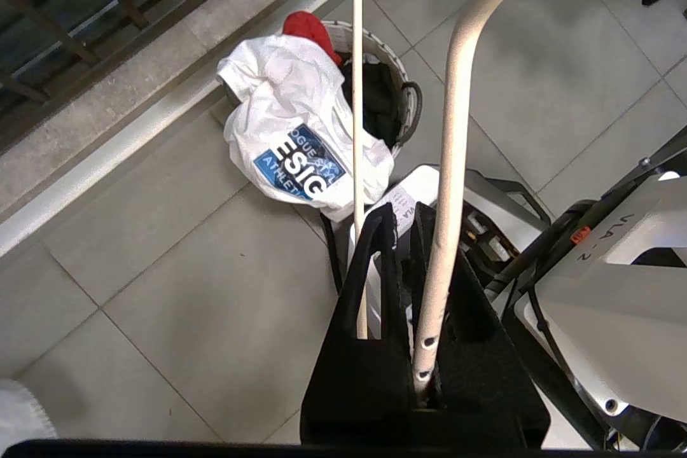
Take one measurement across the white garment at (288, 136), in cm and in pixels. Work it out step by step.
Real span ≈ 34.1 cm
Edge pixels: (278, 35), (295, 202)
Apparent span = √((295 − 278)² + (202 − 35)²) = 168 px
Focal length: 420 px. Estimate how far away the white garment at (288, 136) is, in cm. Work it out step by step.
Distance from the camera = focal length × real span / apparent span = 420 × 34.1 / 168 = 85.2 cm
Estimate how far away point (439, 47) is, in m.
1.274
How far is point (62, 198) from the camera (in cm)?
106.3
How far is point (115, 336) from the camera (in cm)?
117.7
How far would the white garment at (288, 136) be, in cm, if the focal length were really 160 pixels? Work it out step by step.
Distance from the camera = focal length × real span / apparent span = 160 × 34.1 / 168 = 32.5 cm
